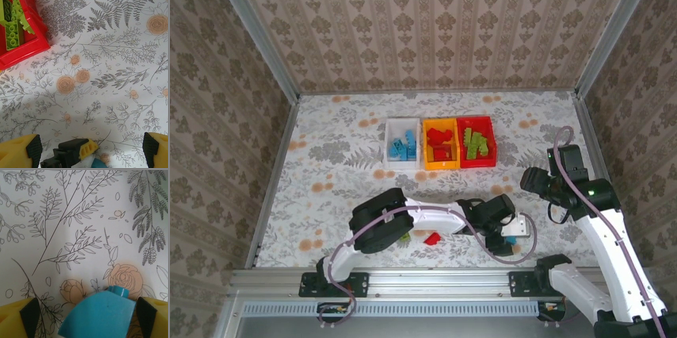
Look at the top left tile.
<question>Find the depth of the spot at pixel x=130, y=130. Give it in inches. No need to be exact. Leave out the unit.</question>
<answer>11</answer>
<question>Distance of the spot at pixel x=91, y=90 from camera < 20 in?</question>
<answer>yep</answer>
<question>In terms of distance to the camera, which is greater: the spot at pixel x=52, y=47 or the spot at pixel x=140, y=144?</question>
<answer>spot at pixel x=52, y=47</answer>
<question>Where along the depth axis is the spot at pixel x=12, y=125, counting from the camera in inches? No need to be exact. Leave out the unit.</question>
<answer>13</answer>
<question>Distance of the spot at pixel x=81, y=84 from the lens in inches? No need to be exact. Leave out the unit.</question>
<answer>12</answer>
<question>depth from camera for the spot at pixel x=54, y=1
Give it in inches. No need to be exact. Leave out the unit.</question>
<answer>13</answer>
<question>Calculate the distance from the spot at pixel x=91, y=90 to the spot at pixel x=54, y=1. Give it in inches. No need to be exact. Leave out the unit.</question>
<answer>9</answer>
